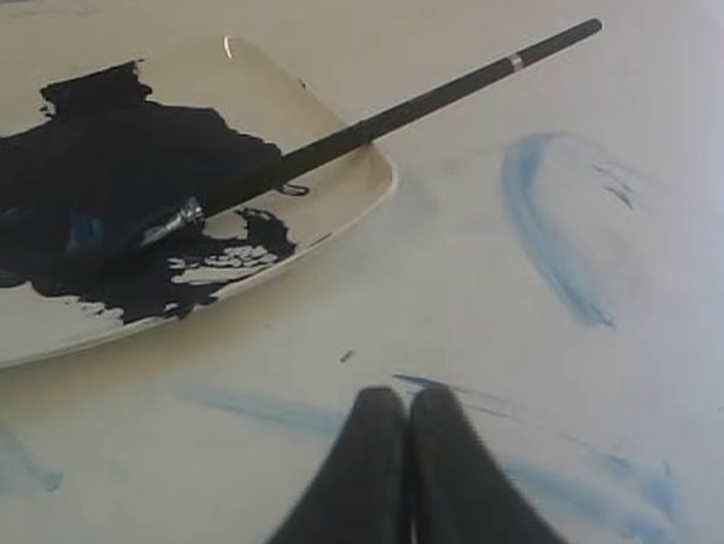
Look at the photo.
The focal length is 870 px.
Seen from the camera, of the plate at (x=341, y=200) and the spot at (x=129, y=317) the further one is the plate at (x=341, y=200).
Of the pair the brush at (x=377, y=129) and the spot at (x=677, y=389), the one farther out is the brush at (x=377, y=129).
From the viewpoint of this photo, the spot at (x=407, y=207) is 0.427 m away.
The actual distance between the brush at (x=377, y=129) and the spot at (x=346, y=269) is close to 0.084 m.
